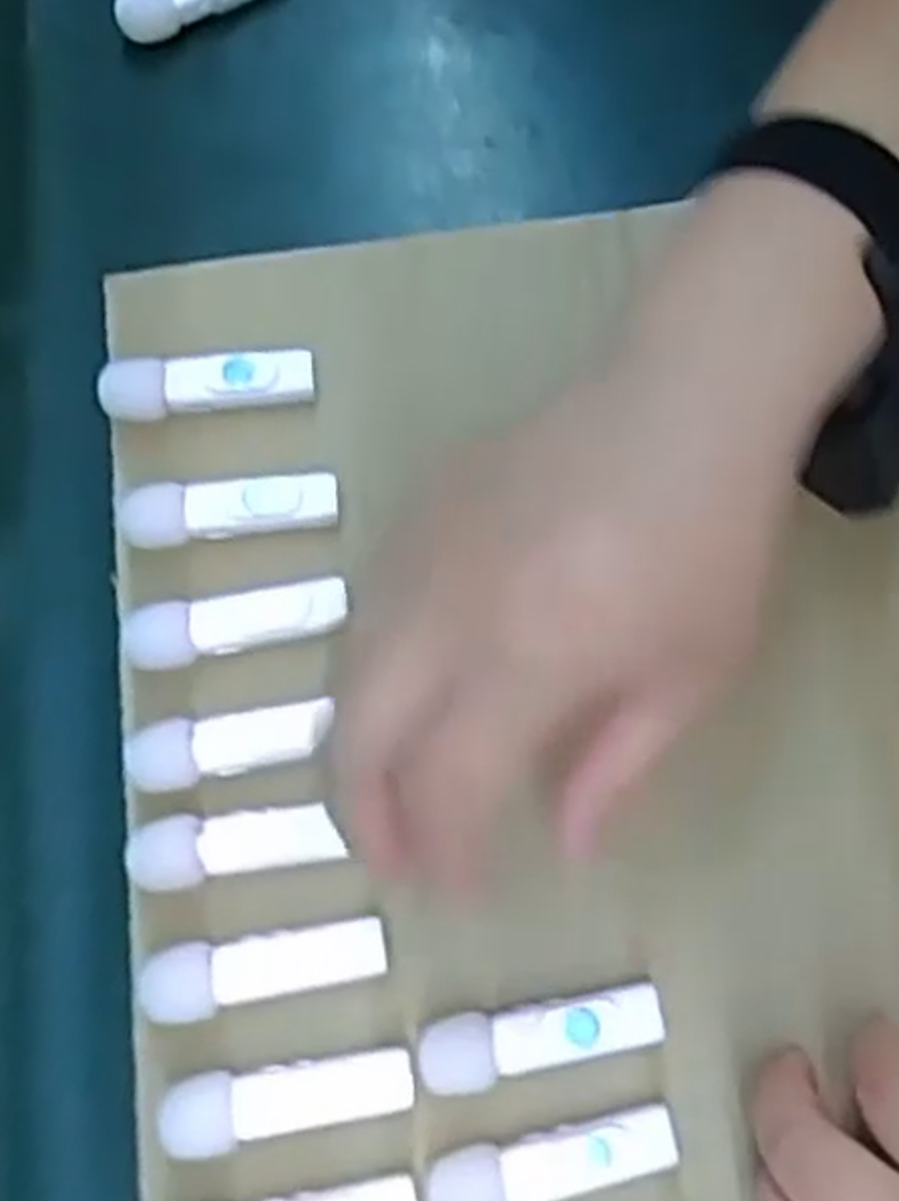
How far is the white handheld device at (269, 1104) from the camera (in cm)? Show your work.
Edge pixels: (155, 1129), (412, 1067)
True size ≈ 6.9 cm
Size in the image = √((412 - 155)² + (1129 - 1067)²) = 264 px
Focal length ≈ 1270 px
Distance = focal length × true size / size in the image = 1270 × 6.9 / 264 = 33.2 cm
